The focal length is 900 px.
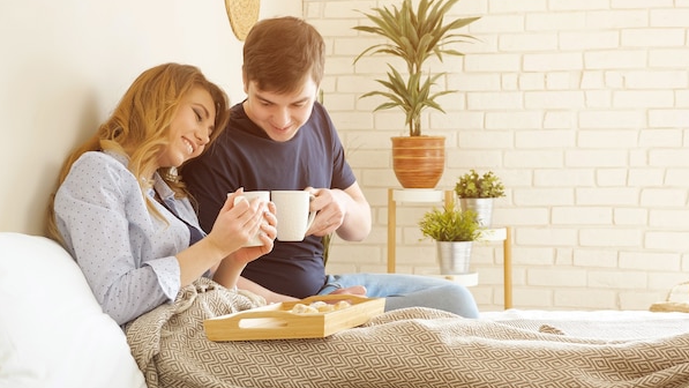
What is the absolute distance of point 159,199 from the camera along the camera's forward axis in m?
1.91

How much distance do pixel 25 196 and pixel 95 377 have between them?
0.45m

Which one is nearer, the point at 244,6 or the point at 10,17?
the point at 10,17

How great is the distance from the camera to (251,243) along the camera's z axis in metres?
1.63

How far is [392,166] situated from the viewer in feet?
13.3

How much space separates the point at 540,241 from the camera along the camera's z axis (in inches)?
163

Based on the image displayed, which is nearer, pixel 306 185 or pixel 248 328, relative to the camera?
pixel 248 328

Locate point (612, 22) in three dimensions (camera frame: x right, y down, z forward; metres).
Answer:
(1.21, -0.77, 4.07)

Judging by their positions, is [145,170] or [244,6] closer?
[145,170]

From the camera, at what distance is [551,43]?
4133 mm

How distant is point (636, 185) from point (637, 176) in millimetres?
42

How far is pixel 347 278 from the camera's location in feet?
8.08

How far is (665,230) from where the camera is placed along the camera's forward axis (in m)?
4.06

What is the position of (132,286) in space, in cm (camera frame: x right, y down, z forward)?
(-35, 15, 149)

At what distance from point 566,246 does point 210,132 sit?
2.59m

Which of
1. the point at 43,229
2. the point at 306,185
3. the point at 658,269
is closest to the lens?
the point at 43,229

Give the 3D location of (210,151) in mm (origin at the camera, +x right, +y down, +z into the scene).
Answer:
(-326, -103, 2199)

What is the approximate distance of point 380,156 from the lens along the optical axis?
14.0ft

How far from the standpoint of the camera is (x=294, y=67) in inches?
78.3

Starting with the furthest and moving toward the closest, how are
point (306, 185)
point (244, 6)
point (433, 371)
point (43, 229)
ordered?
point (244, 6) → point (306, 185) → point (43, 229) → point (433, 371)

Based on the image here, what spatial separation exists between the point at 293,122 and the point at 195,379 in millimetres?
957

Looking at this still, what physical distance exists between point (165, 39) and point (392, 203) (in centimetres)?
185

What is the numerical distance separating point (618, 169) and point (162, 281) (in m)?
3.02
